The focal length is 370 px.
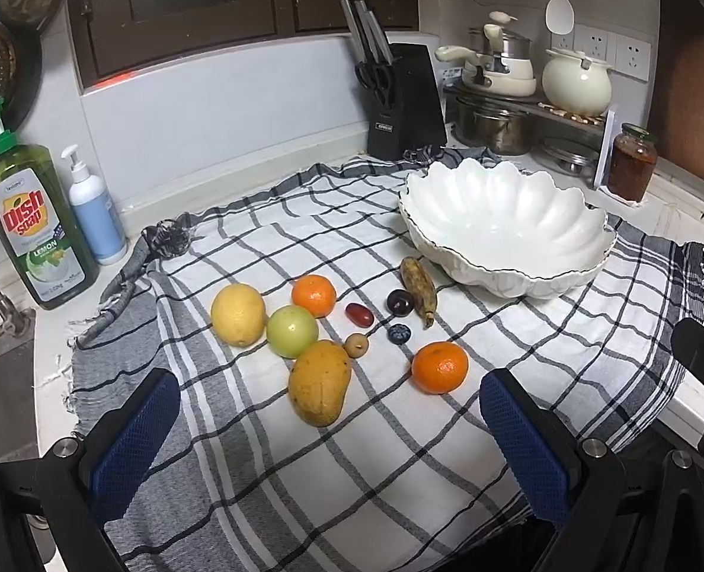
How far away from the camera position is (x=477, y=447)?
258 mm

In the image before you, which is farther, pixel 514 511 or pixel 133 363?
pixel 133 363

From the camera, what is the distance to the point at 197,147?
53.1 cm

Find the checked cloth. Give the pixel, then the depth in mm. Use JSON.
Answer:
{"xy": [392, 487], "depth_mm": 239}

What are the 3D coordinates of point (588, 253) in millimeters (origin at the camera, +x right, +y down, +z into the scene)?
(302, -36, 392)

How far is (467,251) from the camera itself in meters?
0.452

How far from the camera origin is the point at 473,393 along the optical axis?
0.299 m

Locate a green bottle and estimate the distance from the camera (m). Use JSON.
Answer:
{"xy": [35, 225], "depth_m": 0.320}

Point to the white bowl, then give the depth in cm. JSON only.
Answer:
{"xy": [506, 229], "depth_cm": 48.6}

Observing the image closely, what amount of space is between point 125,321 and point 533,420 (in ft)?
1.403

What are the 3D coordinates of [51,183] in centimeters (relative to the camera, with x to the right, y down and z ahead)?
(-37.0, -12.3, 32.5)

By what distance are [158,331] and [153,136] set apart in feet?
1.046

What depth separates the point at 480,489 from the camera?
232 millimetres

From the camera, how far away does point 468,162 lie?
1.697 feet

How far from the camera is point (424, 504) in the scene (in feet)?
0.745

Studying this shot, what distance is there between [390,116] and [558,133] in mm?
440

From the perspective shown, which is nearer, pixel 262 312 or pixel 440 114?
pixel 262 312

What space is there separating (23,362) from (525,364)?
583mm

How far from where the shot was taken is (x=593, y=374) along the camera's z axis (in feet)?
0.986

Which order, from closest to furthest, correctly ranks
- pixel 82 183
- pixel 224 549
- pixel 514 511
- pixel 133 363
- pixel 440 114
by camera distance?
pixel 224 549, pixel 514 511, pixel 133 363, pixel 82 183, pixel 440 114
